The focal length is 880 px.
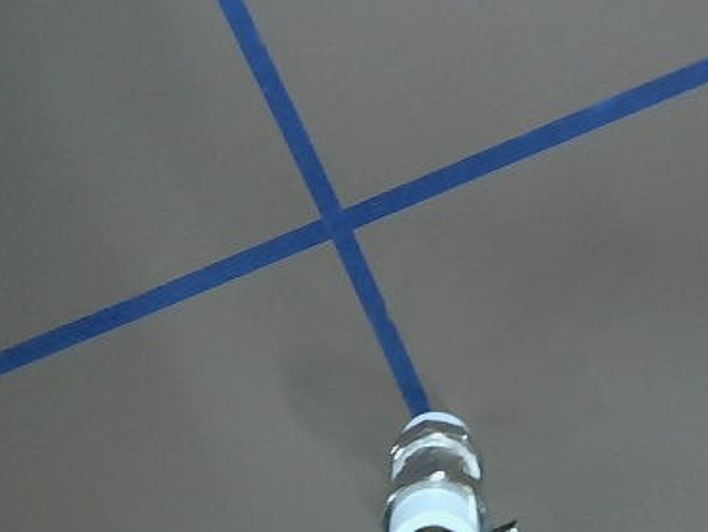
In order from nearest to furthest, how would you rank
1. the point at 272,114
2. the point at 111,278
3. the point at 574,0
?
the point at 574,0 → the point at 272,114 → the point at 111,278

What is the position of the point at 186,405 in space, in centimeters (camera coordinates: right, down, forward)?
(-7.6, 6.4, 41.2)

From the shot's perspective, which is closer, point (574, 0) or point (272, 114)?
point (574, 0)

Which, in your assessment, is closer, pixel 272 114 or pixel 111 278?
pixel 272 114

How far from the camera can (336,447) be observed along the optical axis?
1.337 ft

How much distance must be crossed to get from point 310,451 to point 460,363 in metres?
0.08

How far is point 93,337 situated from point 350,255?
12.3 cm

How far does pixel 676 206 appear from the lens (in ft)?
1.20

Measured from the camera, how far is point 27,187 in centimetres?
39.8

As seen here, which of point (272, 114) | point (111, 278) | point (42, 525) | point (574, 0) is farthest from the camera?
point (42, 525)

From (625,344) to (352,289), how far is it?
12.4 centimetres

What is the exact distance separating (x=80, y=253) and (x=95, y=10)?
0.10m

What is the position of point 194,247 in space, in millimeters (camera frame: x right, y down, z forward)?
(-70, -8, 395)

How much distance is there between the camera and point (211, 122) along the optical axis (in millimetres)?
382

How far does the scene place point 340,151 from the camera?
378mm

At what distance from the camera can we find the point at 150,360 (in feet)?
1.34

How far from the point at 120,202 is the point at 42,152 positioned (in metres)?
0.04

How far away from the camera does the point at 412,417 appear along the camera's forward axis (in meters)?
0.40

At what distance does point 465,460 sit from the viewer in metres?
0.36

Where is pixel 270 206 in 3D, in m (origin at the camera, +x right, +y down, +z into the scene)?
(-0.036, -0.026, 0.387)

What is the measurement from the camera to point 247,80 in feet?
1.23

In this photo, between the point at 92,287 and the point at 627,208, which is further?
the point at 92,287

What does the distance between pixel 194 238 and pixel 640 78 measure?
0.20m
